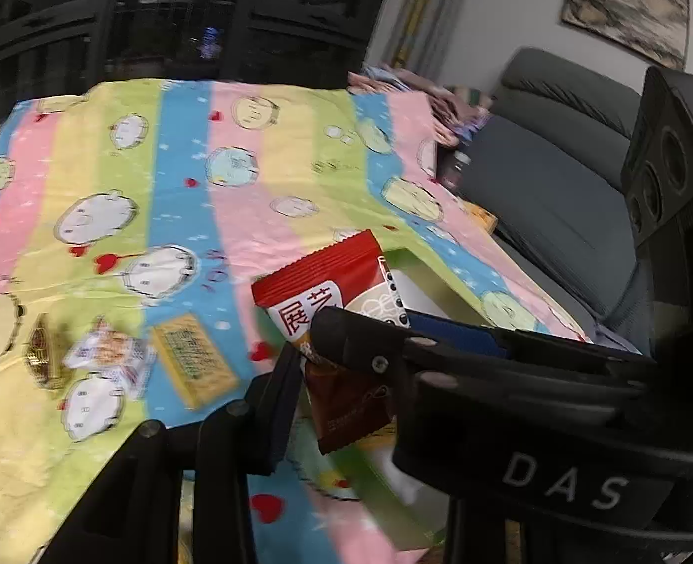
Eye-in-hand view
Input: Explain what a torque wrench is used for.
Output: A torque wrench is used to tighten a bolt or nut to a specific torque.
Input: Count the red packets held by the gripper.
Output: One
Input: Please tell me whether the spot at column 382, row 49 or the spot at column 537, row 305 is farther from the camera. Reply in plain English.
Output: As for the spot at column 382, row 49 and the spot at column 537, row 305, the farther away is the spot at column 382, row 49.
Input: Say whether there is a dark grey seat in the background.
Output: Yes, there is a dark grey sofa or chair in the background.
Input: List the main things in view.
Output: Red packet, small wrapped snacks, open box, striped cloth, grey sofa, black gripper
